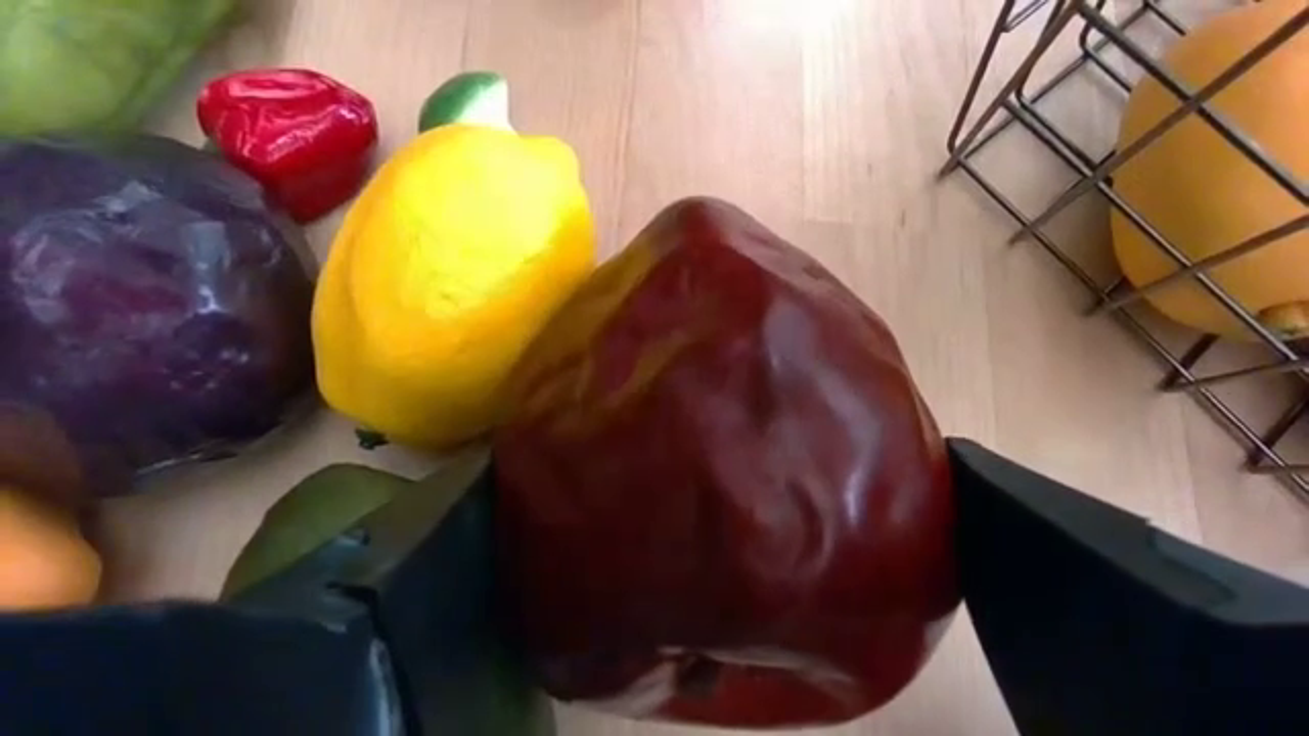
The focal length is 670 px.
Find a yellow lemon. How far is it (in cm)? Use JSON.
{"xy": [442, 277], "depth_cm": 11.3}
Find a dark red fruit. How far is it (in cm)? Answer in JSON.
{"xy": [714, 471], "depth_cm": 7.9}
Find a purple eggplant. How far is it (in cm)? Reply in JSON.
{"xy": [142, 307], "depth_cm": 10.8}
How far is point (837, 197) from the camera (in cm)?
17.3
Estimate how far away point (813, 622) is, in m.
0.08
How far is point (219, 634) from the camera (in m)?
0.04
